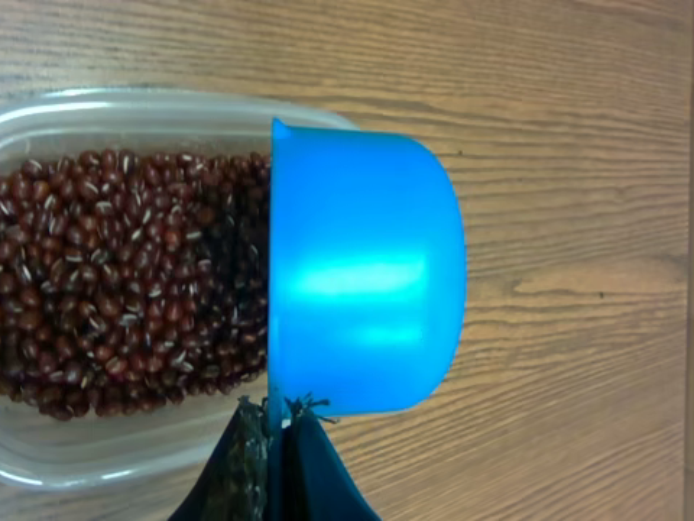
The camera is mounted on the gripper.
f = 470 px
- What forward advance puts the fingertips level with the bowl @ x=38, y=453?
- 2.6 centimetres
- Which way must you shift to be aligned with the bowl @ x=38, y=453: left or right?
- left
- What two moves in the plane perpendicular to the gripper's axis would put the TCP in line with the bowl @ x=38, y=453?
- left: 7.1 centimetres; down: 3.5 centimetres
